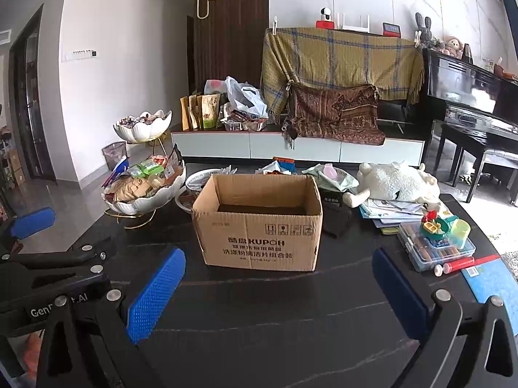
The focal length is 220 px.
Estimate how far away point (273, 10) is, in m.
1.463
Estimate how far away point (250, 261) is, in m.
0.430
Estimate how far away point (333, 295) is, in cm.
38.0
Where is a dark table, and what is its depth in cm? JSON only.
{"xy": [285, 324], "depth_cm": 32.8}
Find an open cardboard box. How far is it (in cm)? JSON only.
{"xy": [259, 234], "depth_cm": 38.9}
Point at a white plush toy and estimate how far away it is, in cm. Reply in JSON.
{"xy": [394, 181], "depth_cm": 57.8}
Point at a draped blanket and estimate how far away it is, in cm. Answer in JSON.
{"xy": [340, 55], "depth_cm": 143.1}
